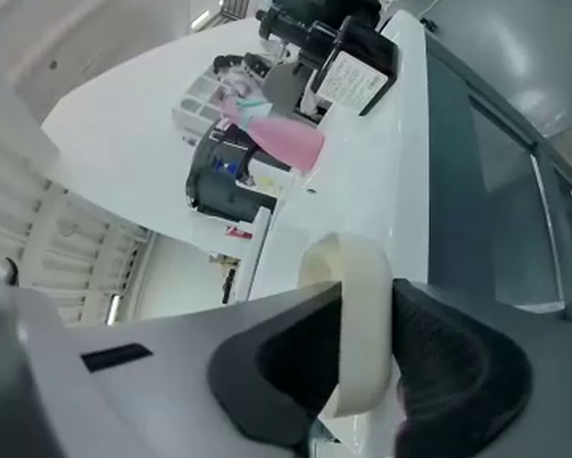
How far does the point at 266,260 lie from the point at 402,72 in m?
0.620

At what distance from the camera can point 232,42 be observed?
3.274 m

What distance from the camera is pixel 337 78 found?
0.615 ft

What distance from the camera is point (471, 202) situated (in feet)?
0.494

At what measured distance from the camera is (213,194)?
1809 mm

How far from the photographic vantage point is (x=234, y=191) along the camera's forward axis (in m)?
1.755

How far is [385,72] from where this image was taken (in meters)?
0.167

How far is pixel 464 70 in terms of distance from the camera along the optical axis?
195 millimetres

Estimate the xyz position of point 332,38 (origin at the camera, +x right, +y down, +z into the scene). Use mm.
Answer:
(30, -165, 168)

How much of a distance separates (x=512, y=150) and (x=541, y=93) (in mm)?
396

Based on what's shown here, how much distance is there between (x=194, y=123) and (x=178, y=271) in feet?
8.664

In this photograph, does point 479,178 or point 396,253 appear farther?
point 479,178

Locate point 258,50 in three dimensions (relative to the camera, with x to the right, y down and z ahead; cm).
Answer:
(-65.9, -280.7, 335.6)

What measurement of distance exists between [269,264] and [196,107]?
275.9cm

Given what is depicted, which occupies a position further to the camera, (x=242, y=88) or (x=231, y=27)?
(x=231, y=27)

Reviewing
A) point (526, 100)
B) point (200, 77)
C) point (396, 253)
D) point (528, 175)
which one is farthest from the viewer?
point (200, 77)

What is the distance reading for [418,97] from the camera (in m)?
0.151

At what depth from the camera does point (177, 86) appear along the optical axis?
2.905 metres

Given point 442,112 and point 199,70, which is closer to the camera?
point 442,112

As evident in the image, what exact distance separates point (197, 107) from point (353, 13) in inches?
93.71

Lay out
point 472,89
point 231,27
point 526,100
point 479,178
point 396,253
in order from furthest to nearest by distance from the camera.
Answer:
point 231,27 > point 526,100 > point 472,89 > point 479,178 > point 396,253

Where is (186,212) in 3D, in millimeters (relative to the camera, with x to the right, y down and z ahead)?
(-831, -113, 2106)

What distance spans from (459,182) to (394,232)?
9.0cm
